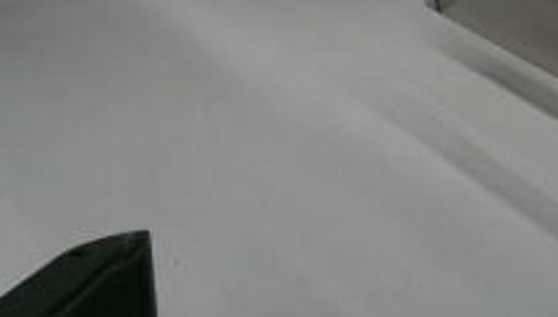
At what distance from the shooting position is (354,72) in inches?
8.97

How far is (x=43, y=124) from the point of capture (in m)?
0.260

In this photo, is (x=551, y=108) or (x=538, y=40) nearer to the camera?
(x=538, y=40)

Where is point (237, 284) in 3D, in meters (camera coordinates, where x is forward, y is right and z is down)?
(0.176, -0.012, 0.039)

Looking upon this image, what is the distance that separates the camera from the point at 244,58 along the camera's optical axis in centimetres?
25.4

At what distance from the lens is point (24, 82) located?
0.286 meters

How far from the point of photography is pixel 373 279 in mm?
163

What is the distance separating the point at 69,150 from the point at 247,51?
83 millimetres

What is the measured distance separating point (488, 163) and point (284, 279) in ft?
0.247

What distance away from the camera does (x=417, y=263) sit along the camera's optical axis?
0.162 metres

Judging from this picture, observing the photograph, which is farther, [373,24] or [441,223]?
[373,24]

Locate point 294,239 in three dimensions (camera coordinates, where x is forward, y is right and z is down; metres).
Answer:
(0.181, 0.005, 0.026)

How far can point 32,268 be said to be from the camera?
20.4cm

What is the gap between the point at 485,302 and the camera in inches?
5.80

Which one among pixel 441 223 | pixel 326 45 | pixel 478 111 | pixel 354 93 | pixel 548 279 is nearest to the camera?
pixel 548 279

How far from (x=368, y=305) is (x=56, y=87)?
186 mm

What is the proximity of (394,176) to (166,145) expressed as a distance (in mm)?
92

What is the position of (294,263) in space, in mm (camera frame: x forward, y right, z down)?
(175, 5, 32)

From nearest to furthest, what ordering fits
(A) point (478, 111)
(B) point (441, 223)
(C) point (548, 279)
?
(C) point (548, 279) < (B) point (441, 223) < (A) point (478, 111)

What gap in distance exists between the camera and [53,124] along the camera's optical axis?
25.8cm

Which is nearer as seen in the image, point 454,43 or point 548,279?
point 548,279

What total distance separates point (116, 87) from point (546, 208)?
0.610ft

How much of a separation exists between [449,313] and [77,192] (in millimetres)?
145
